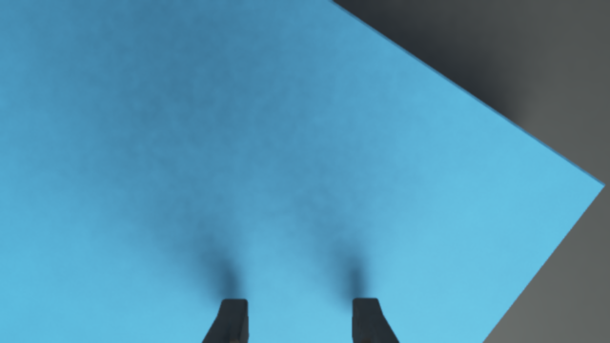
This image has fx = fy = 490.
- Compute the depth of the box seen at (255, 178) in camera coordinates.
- Approximately 15.4 centimetres
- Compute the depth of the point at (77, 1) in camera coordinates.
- Approximately 14.1 centimetres
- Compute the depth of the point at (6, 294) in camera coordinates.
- Approximately 16.1 centimetres
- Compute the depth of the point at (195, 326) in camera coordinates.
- Approximately 16.5 centimetres
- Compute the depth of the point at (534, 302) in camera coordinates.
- Approximately 23.9 centimetres
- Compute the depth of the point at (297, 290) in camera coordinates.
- Approximately 16.3 centimetres
